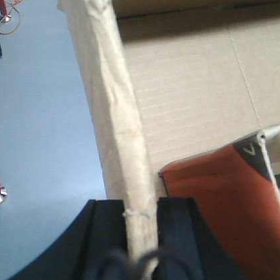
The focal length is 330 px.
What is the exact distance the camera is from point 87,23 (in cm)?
12.9

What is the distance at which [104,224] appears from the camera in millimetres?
100

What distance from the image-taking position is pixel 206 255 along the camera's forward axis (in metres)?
0.086

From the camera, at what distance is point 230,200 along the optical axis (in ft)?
0.695

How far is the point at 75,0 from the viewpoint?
13.7cm

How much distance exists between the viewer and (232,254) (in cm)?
22.3

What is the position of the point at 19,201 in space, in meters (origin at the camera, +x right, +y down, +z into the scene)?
(-0.398, 0.203, 1.094)

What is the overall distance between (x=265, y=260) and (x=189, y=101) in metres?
0.152

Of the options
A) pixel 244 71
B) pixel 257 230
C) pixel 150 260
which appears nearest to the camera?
pixel 150 260

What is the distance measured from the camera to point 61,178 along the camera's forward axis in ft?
3.717

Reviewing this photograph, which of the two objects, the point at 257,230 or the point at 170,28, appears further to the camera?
the point at 170,28

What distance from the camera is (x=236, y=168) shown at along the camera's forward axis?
0.199 meters

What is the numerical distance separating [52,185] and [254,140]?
1.017 m

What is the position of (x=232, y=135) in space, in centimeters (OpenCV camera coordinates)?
(8.5, -0.4, 30.3)

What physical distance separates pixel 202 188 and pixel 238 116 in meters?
0.103

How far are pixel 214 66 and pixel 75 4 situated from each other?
20.5 centimetres

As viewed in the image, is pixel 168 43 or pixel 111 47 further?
pixel 168 43

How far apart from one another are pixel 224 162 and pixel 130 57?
0.478 ft

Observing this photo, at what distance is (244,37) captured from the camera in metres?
0.334

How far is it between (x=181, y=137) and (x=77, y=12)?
0.174 m

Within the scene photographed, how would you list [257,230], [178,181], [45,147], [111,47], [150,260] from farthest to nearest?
[45,147] → [178,181] → [257,230] → [111,47] → [150,260]

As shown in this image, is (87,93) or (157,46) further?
(157,46)

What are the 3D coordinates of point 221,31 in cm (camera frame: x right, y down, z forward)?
(8.2, -11.0, 32.9)
